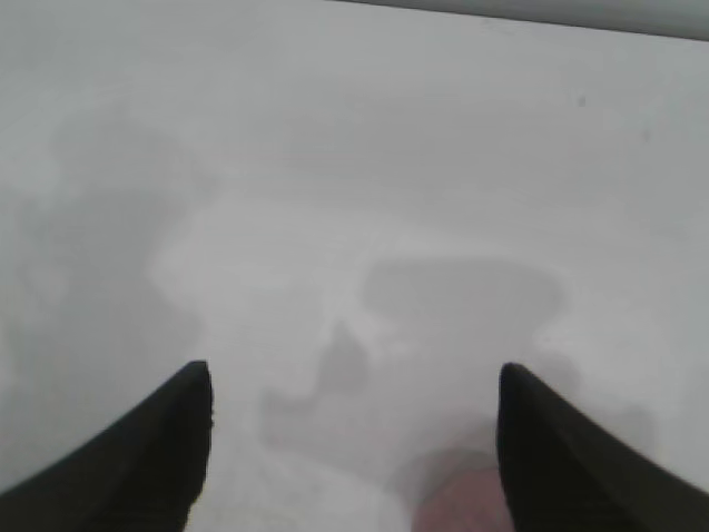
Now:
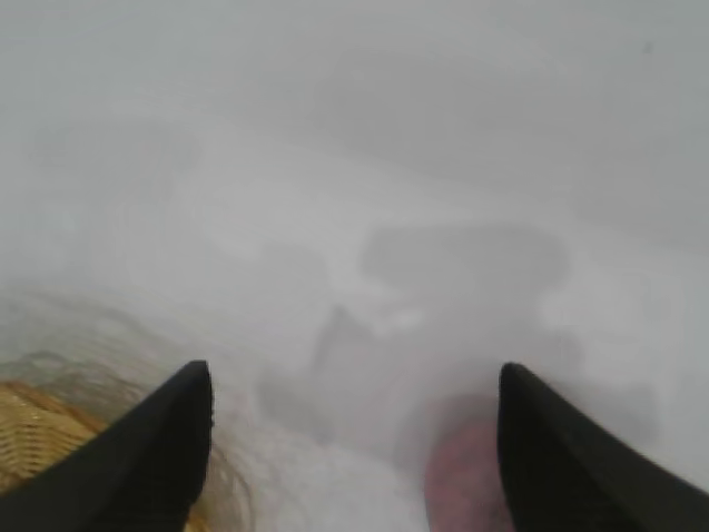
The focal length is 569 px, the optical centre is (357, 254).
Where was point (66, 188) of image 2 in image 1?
[38, 279]
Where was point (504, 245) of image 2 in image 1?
[466, 292]
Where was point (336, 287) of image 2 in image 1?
[309, 349]
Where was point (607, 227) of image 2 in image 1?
[560, 266]
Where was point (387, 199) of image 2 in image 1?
[351, 259]
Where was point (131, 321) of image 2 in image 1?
[110, 404]
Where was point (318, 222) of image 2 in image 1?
[286, 287]
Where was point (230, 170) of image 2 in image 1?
[198, 246]
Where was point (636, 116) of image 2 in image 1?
[574, 159]
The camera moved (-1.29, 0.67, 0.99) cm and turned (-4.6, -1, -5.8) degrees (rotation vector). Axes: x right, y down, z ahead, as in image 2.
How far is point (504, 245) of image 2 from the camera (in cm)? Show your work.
Match in image 1: (466, 292)
Lens distortion: small
Corrected for the turn = (466, 292) rotated by (4.6, 1, 5.8) degrees = (474, 258)
Parallax in x = 474 - 504 = -30 px
Pixels from centre = 474 - 357 = 117 px
Depth = (focal length * move right - pixels from centre * move ahead) / parallax = (569 * (-1.29) - 117 * 0.99) / (-30) = (-734.01 - 115.83) / (-30) = -849.84 / (-30) = 28.3 cm
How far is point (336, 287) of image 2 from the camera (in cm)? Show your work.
Match in image 1: (309, 349)
Lens distortion: small
Corrected for the turn = (309, 349) rotated by (4.6, 1, 5.8) degrees = (312, 298)
Parallax in x = 312 - 336 = -24 px
Pixels from centre = 312 - 357 = -45 px
Depth = (focal length * move right - pixels from centre * move ahead) / parallax = (569 * (-1.29) - (-45) * 0.99) / (-24) = (-734.01 - (-44.55)) / (-24) = -689.46 / (-24) = 28.7 cm
